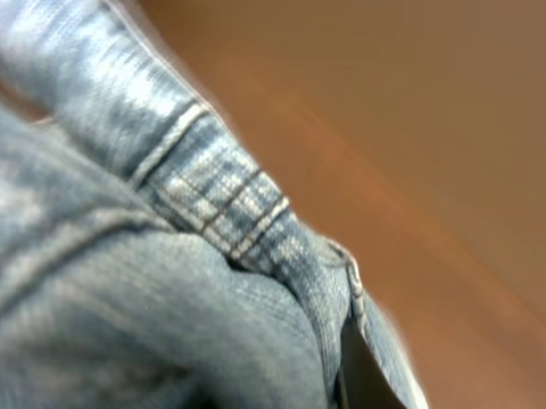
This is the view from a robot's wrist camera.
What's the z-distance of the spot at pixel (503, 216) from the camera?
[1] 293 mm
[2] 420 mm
2
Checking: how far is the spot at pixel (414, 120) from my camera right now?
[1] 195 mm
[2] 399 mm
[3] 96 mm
2
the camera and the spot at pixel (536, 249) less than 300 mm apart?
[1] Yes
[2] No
2
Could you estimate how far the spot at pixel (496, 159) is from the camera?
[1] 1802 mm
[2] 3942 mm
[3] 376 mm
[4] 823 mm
3
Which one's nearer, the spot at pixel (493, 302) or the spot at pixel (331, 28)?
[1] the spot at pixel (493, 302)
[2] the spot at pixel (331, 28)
2
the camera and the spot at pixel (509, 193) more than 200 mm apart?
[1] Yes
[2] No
1
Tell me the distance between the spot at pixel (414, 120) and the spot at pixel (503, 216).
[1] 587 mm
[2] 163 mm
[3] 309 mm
2
